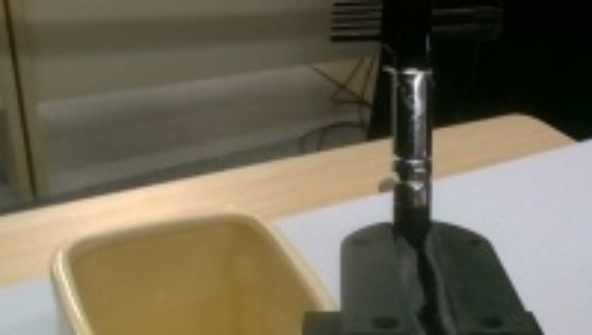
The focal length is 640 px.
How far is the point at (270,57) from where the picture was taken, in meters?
1.795 meters.
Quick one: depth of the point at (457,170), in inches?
22.7 inches.
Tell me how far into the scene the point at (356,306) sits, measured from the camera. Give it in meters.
0.081 meters.
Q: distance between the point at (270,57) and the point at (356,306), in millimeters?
1744 millimeters.
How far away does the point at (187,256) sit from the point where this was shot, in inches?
10.1 inches.
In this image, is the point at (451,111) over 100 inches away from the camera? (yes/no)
No.
